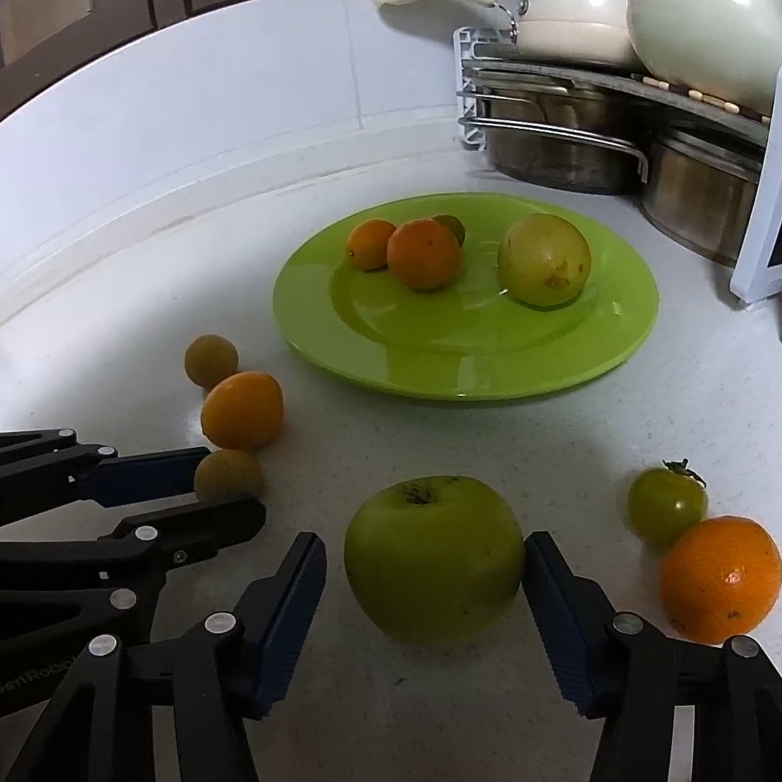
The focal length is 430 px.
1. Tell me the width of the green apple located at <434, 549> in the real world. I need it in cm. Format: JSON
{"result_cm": 4.5}
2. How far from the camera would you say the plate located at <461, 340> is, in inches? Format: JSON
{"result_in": 8.1}
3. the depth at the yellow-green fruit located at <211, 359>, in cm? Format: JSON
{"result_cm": 19.4}
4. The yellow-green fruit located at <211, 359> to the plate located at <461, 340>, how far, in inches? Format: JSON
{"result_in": 5.0}
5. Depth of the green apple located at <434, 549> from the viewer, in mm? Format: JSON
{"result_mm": 95}
